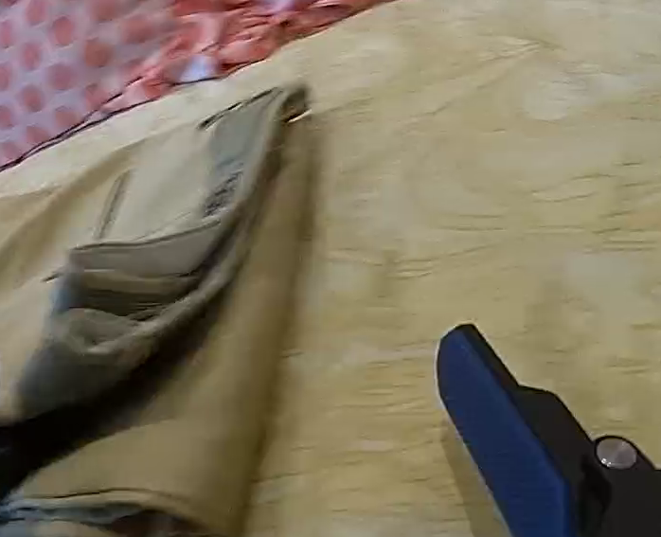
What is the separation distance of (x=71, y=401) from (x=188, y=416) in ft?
0.13

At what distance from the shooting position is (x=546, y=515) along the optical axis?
7.7 cm

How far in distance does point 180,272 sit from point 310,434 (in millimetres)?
69

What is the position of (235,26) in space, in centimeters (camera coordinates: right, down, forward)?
(-7.5, -20.1, 45.3)

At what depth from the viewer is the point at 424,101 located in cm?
24.9

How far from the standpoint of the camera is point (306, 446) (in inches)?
5.64

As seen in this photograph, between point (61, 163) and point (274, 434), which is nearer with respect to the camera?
point (274, 434)

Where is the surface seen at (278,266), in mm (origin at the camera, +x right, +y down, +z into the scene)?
(-17, -1, 192)

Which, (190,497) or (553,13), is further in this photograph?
(553,13)

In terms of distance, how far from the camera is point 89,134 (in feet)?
1.55

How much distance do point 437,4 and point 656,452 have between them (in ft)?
1.03

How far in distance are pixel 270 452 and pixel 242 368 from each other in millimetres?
25

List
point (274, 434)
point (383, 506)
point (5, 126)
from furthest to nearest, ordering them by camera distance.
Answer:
1. point (5, 126)
2. point (274, 434)
3. point (383, 506)

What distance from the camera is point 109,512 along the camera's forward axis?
0.13 metres

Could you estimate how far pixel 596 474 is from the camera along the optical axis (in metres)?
0.07

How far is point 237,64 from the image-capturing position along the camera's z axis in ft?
1.38

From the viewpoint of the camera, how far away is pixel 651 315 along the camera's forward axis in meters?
0.12
